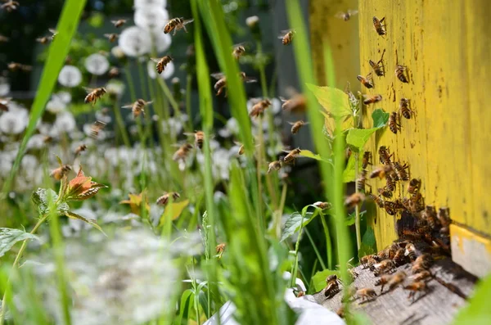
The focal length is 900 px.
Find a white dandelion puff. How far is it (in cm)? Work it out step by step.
Location: (135, 42)
Endpoints: (119, 37), (150, 46)
Size in the image = √((150 − 119)² + (46 − 37)²) = 32 px
True size ≈ 4.3 cm
Depth = focal length × true size / size in the image = 900 × 4.3 / 32 = 120.9 cm
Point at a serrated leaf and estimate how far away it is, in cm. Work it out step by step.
Location: (85, 220)
Endpoints: (66, 211), (106, 235)
Size in the image = √((106 − 66)² + (235 − 211)²) = 47 px
True size ≈ 3.4 cm
Depth = focal length × true size / size in the image = 900 × 3.4 / 47 = 65.1 cm
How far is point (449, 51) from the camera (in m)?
0.550
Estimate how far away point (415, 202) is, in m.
0.605
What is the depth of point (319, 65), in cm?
116.3
